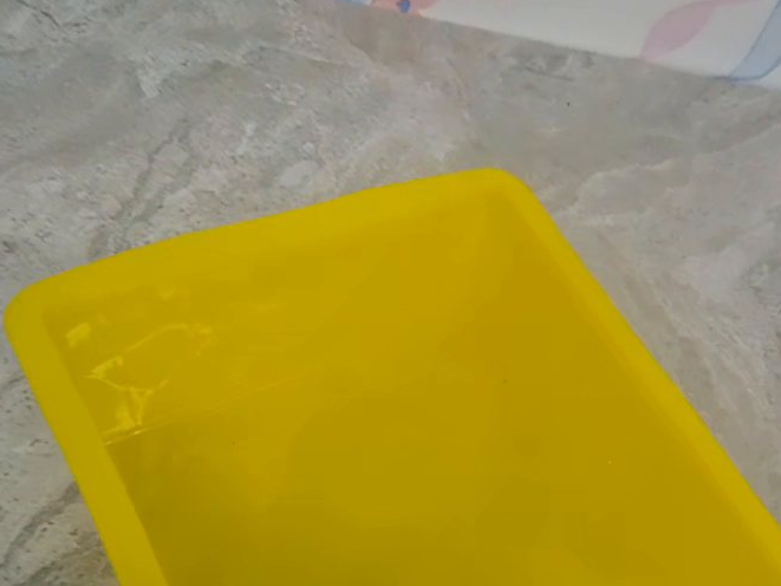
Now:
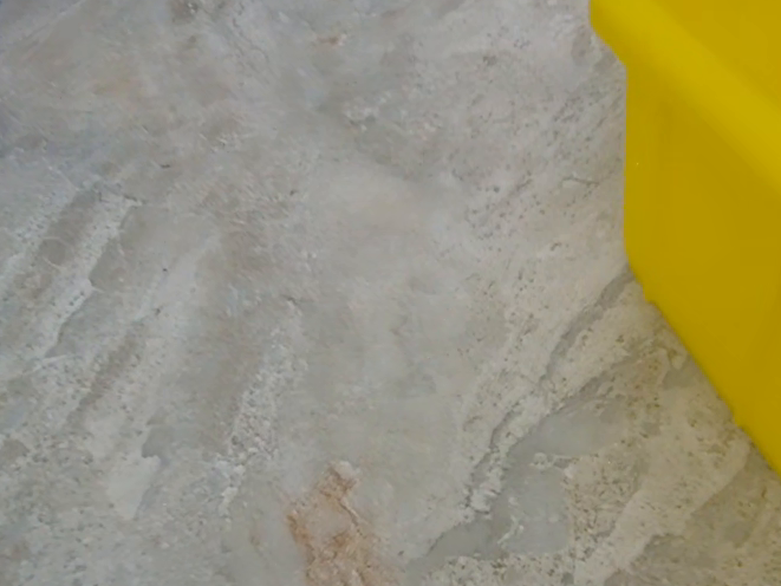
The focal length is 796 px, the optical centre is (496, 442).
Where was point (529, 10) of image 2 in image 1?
[59, 199]
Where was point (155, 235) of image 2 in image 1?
out of view
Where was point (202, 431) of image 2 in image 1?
out of view
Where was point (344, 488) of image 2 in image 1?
out of view
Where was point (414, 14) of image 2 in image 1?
out of view
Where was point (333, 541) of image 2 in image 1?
out of view
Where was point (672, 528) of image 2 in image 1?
out of view
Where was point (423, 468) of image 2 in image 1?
out of view
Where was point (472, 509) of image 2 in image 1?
out of view
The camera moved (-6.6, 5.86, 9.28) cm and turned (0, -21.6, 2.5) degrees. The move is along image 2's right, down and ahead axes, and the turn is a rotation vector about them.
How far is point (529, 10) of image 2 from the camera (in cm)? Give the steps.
Match in image 1: (59, 199)
Lens distortion: small, but non-square pixels can throw off triangulation
Depth by eye ≈ 30.0 cm
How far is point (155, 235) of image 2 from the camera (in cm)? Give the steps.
Match in image 1: out of view, so can't triangulate
Depth by eye ≈ 25.7 cm
